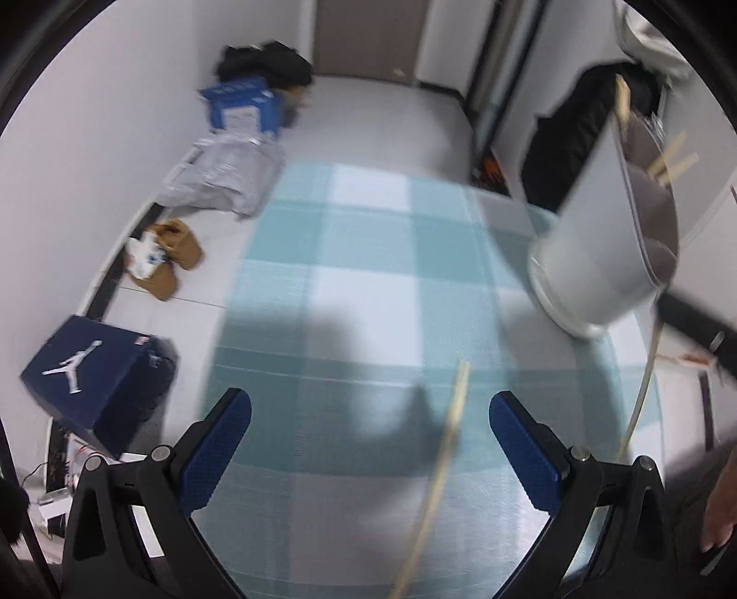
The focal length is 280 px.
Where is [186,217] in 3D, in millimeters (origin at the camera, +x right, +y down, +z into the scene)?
(-603, -323, 768)

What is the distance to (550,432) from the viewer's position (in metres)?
0.071

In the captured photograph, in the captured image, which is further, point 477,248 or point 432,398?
point 477,248

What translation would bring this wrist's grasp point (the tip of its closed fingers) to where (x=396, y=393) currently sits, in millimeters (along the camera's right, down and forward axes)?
(18, 13, 36)

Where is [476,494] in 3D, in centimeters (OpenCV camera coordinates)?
(6.6, 11.0, 13.9)

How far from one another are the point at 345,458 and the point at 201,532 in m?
0.103

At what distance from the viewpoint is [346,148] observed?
104.9 cm

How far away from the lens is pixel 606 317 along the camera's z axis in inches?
6.59

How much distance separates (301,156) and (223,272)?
61.2 centimetres

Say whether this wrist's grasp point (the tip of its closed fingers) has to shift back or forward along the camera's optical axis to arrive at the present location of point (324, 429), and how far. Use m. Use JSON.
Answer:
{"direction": "forward", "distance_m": 0.020}

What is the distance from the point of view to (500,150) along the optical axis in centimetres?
100.4

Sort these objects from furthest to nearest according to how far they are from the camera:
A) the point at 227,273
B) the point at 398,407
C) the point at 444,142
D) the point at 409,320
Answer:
1. the point at 444,142
2. the point at 227,273
3. the point at 409,320
4. the point at 398,407

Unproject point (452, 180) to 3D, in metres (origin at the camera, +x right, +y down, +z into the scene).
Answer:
(0.340, -0.537, 1.020)

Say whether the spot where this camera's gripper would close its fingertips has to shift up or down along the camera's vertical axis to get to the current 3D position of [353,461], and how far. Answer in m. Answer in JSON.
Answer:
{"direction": "down", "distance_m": 0.048}

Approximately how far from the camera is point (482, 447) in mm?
155

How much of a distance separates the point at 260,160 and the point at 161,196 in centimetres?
34.0

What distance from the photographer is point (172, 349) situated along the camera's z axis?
22.14 inches

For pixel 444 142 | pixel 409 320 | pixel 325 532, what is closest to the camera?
pixel 325 532

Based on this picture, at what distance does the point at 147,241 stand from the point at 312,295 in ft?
2.304

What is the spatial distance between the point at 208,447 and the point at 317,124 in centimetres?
147.8

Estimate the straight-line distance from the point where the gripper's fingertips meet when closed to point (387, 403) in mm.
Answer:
39

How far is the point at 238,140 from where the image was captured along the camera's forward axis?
82.8cm

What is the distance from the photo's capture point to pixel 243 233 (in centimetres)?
75.5

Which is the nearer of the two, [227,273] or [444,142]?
[227,273]

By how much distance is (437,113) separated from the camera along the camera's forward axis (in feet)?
4.762

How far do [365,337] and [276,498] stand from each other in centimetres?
11.4
